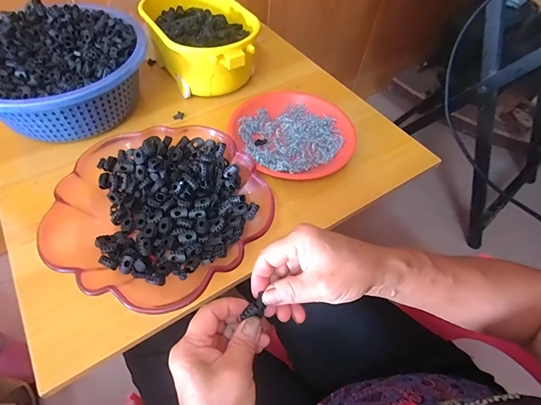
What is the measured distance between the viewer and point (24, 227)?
399 mm

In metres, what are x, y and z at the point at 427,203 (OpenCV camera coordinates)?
(0.538, 0.004, 1.140)

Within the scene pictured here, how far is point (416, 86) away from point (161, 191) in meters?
1.431

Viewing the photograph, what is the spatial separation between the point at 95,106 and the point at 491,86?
0.812 metres

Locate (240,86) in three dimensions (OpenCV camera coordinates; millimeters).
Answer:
(-57, -215, 587)

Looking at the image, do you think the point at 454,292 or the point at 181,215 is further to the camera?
the point at 181,215

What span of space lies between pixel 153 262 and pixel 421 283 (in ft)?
0.936

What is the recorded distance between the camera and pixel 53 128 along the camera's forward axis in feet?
1.448

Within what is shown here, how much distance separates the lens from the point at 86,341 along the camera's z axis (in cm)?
32.3

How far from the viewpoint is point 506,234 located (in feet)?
3.359

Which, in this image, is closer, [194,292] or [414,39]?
[194,292]

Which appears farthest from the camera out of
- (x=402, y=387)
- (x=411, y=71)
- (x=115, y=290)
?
(x=411, y=71)

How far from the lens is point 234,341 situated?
10.29 inches

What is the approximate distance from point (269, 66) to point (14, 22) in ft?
1.442

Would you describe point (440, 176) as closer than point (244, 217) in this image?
No

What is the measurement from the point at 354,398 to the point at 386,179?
294 mm

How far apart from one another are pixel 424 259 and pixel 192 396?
0.723 feet

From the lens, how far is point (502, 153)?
1.287 meters

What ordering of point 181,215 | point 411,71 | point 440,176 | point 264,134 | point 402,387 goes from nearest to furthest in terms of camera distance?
1. point 402,387
2. point 181,215
3. point 264,134
4. point 440,176
5. point 411,71

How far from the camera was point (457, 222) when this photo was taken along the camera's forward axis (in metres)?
1.097

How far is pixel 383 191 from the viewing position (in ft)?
1.534

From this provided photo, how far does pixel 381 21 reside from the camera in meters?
1.243

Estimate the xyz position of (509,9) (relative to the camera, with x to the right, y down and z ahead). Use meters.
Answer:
(1.021, -0.831, 1.431)
